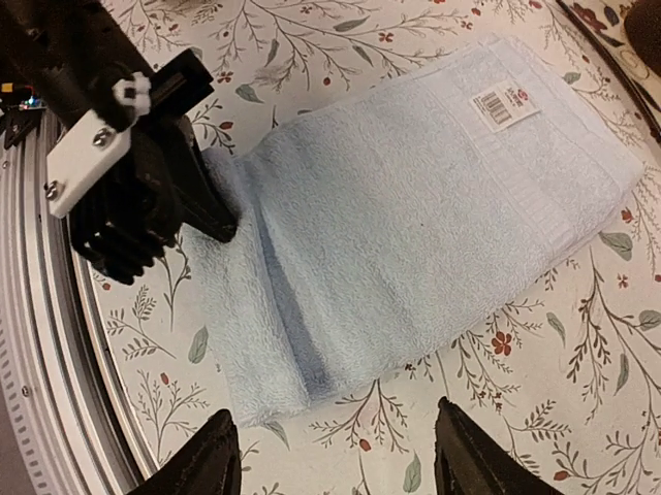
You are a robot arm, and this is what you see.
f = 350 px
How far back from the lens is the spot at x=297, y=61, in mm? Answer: The camera is 262 mm from the spot at x=297, y=61.
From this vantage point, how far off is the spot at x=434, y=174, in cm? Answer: That's 20.3 cm.
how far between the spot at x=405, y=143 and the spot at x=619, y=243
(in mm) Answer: approx 167 mm
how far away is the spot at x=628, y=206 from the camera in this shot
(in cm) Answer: That's 19.4 cm.
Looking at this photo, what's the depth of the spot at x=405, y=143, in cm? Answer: Roughly 21.1 cm from the viewpoint.
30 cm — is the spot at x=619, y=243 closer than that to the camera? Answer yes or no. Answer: Yes.
